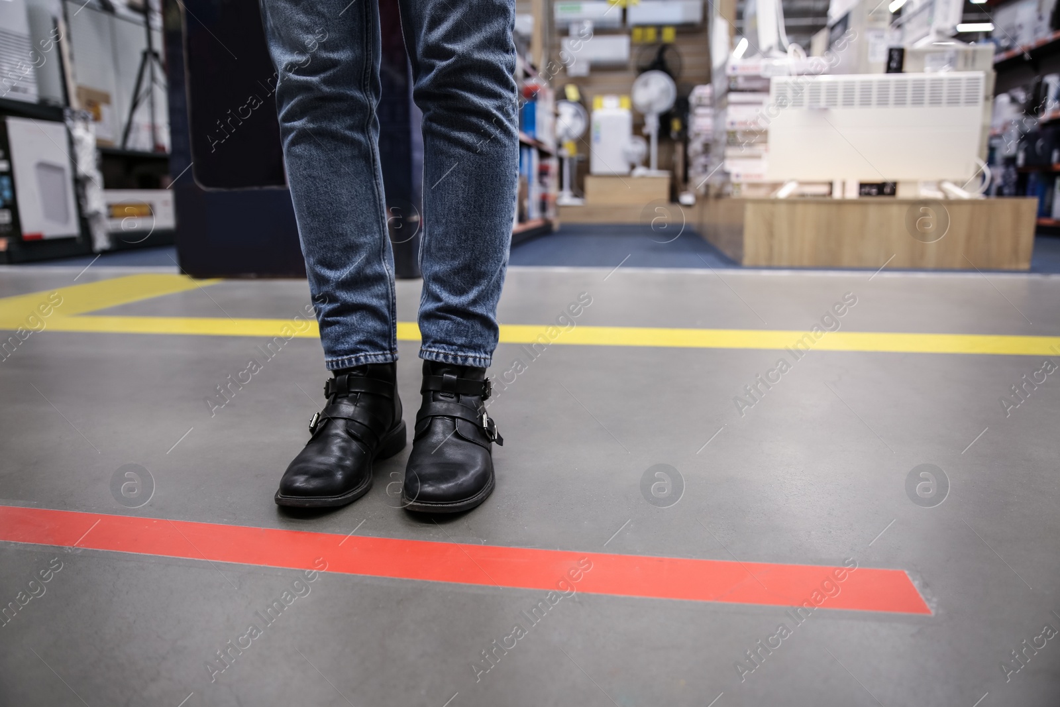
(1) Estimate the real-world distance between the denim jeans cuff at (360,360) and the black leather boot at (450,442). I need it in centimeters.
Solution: 16.8
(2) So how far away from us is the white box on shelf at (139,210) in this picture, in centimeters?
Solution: 381.7
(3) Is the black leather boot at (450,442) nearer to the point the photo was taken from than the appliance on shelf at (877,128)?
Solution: yes
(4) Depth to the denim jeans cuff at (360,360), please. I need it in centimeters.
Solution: 122.4
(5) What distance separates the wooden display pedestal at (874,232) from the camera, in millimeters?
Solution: 2733
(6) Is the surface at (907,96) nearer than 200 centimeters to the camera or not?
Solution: no
